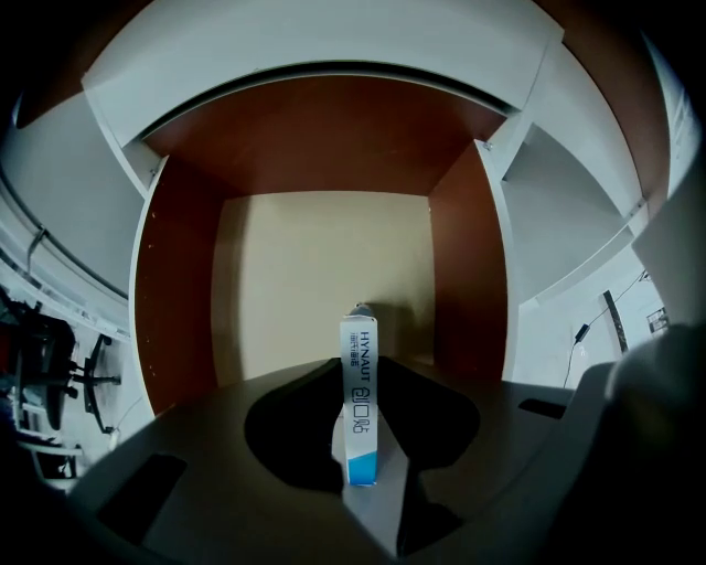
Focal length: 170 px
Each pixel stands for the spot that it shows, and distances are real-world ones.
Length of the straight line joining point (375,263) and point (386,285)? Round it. 0.03 metres.
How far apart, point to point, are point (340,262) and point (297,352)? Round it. 0.11 metres.
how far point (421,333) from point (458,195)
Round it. 0.15 metres.
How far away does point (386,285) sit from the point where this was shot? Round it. 0.18 metres.
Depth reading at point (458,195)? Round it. 0.13 metres.
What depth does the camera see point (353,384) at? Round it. 0.10 metres.
